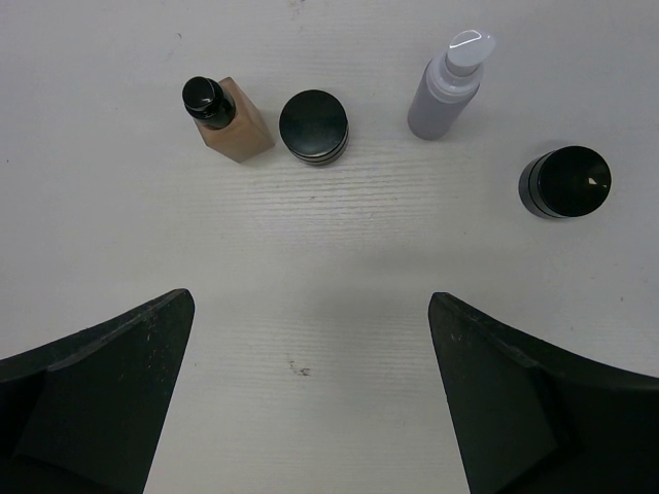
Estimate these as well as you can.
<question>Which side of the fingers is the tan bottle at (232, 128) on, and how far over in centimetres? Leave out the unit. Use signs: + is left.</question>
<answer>+4.9</answer>
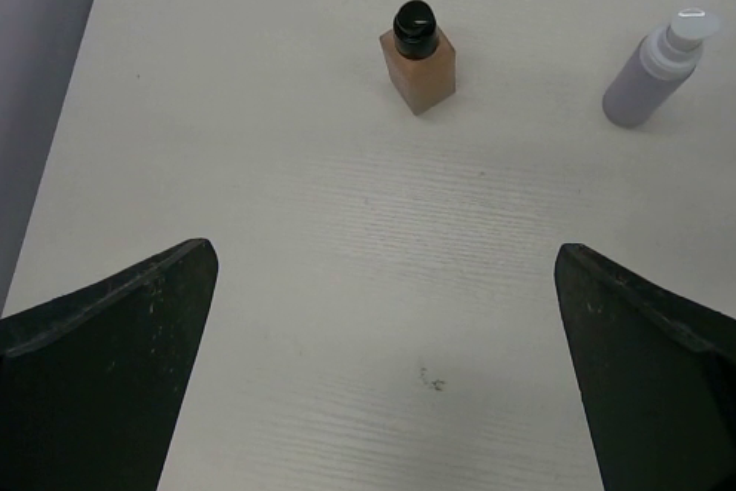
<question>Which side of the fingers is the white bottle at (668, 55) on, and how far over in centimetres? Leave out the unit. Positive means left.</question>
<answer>-13.1</answer>
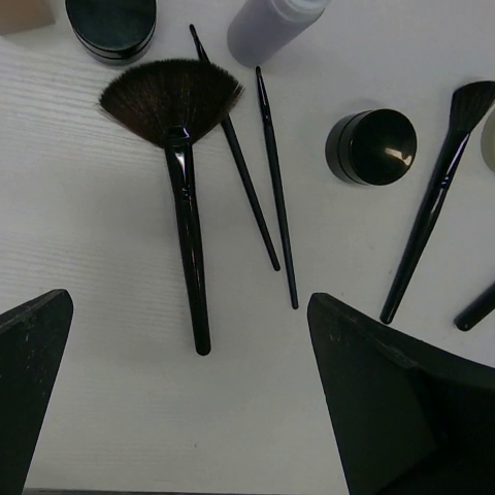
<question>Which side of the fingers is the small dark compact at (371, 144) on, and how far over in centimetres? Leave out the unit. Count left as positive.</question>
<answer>-10.3</answer>
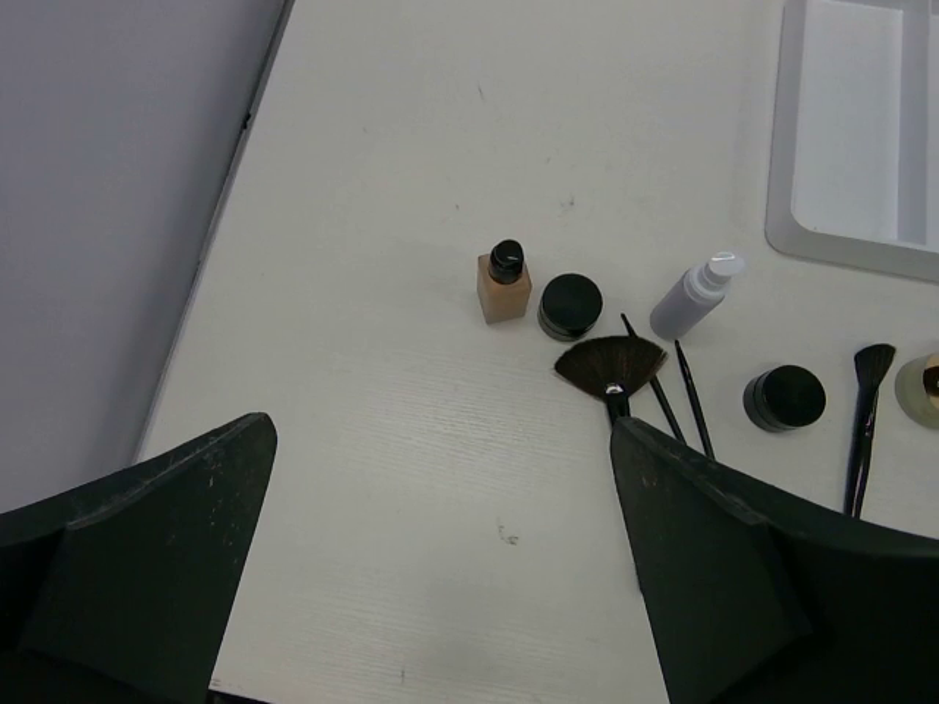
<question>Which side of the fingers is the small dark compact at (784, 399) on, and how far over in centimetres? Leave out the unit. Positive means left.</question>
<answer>-22.8</answer>
